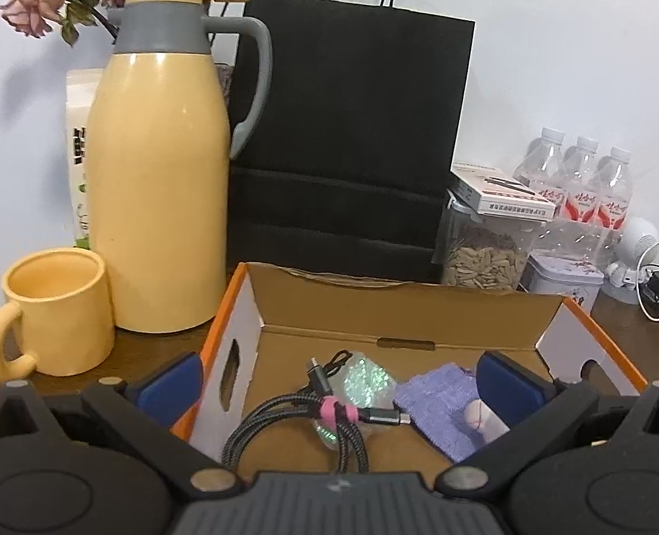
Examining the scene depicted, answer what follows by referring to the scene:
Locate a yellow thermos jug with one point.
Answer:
(159,187)

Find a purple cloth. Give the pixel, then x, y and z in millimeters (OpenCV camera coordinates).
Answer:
(436, 400), at (85, 108, 327)

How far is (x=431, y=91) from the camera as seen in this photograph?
16.43 inches

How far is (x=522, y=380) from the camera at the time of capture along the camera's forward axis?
0.360 feet

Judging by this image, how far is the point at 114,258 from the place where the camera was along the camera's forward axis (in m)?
0.341

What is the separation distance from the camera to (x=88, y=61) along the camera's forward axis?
509 mm

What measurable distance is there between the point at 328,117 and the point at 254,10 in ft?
0.482

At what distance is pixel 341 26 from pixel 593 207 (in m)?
0.421

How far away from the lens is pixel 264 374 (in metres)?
0.353

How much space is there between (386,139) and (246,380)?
0.286 m

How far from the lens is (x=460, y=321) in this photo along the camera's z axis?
0.406 m

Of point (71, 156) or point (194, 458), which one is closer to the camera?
point (194, 458)

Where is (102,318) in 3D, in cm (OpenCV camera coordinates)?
(-19.0, 4.4, 32.3)

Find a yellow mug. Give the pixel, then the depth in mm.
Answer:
(56, 319), 281 mm

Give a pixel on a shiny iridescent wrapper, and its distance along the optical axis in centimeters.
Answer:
[370,380], 27.5 centimeters

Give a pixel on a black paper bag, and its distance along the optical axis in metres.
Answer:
[349, 141], 0.451 metres

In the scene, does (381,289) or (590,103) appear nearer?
(381,289)

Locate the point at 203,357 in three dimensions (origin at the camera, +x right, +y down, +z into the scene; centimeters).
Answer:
(-7.8, 5.6, 25.4)

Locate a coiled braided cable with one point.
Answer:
(345, 437)

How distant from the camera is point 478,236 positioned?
469mm

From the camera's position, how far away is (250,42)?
1.355 feet

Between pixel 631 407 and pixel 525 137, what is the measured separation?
55.2 centimetres

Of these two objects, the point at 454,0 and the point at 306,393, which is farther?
the point at 454,0
